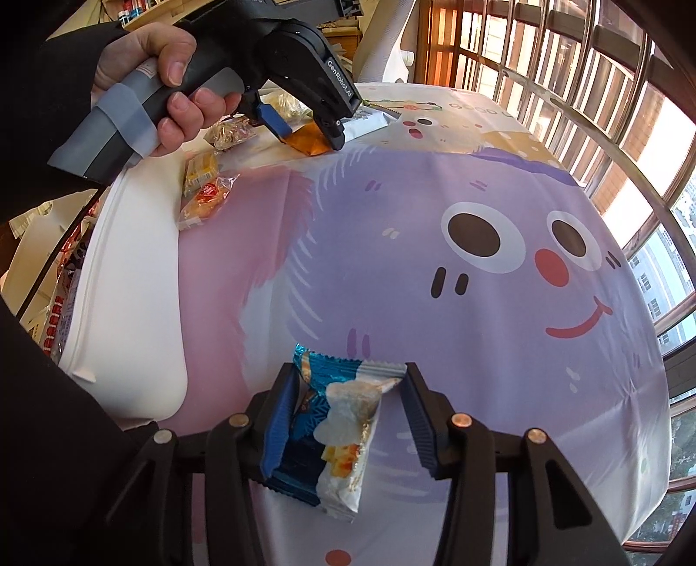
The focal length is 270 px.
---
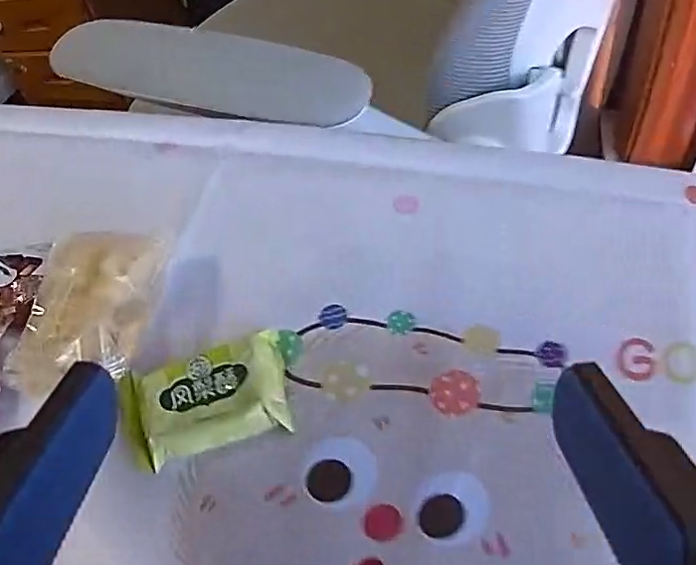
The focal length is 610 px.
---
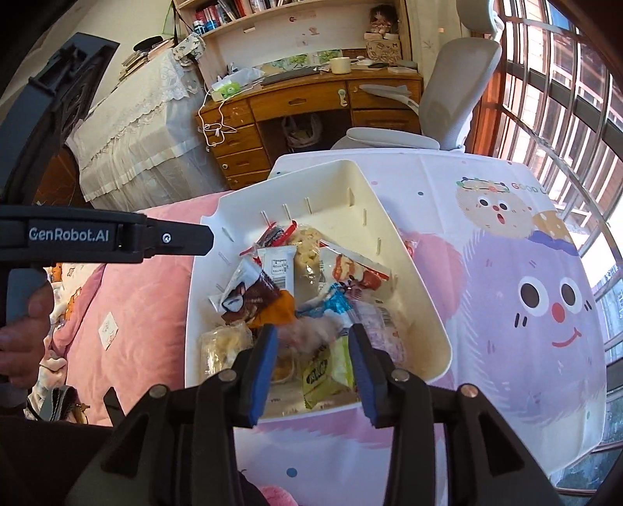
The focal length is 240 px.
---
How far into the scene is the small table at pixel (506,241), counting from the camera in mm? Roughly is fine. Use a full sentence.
The distance between the lens and the small table at pixel (506,241) is 297 millimetres.
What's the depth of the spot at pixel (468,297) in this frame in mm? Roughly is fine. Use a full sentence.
Judging by eye, the spot at pixel (468,297) is 268 millimetres from the camera.
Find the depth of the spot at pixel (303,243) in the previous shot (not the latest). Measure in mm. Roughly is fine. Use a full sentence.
The depth of the spot at pixel (303,243) in the previous shot (not the latest) is 297 millimetres.
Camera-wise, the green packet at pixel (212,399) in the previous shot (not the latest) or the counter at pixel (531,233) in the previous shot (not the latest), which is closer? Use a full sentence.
Between the green packet at pixel (212,399) in the previous shot (not the latest) and the counter at pixel (531,233) in the previous shot (not the latest), the one closer to the camera is the green packet.
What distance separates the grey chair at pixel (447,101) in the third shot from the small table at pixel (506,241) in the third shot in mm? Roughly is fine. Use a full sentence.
Between the grey chair at pixel (447,101) in the third shot and the small table at pixel (506,241) in the third shot, the distance is 541 millimetres.
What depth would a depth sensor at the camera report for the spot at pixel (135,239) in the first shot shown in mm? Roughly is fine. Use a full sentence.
The camera is separated from the spot at pixel (135,239) in the first shot shown by 109 millimetres.
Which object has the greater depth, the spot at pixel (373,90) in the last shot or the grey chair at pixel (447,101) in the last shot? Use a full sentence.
Of the two, the spot at pixel (373,90) in the last shot and the grey chair at pixel (447,101) in the last shot, the farther is the spot at pixel (373,90) in the last shot.
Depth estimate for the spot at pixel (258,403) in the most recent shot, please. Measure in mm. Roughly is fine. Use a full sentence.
In camera coordinates, the spot at pixel (258,403) in the most recent shot has a depth of 67 millimetres.
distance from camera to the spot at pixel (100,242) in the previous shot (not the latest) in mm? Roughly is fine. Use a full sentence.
Along the camera's viewing axis, the spot at pixel (100,242) in the previous shot (not the latest) is 265 millimetres out.
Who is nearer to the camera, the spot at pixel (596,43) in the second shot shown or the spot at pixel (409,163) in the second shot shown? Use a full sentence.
Comparing the spot at pixel (596,43) in the second shot shown and the spot at pixel (409,163) in the second shot shown, the smaller distance from the camera belongs to the spot at pixel (409,163) in the second shot shown.
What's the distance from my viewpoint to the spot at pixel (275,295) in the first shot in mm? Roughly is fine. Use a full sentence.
Measured from the camera, the spot at pixel (275,295) in the first shot is 153 millimetres away.
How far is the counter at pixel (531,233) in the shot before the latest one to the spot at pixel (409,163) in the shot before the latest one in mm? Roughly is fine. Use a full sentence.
The spot at pixel (409,163) in the shot before the latest one lies at a distance from the counter at pixel (531,233) in the shot before the latest one of about 77 millimetres.
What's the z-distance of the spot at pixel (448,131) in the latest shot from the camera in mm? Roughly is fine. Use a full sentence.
The spot at pixel (448,131) in the latest shot appears at a camera distance of 499 millimetres.
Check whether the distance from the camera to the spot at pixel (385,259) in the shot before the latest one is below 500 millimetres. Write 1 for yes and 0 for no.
1
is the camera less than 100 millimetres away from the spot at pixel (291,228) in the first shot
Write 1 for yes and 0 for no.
0
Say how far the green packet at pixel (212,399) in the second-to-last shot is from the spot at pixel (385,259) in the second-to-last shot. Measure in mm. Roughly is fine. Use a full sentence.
As the crow flies, the green packet at pixel (212,399) in the second-to-last shot to the spot at pixel (385,259) in the second-to-last shot is 105 millimetres.
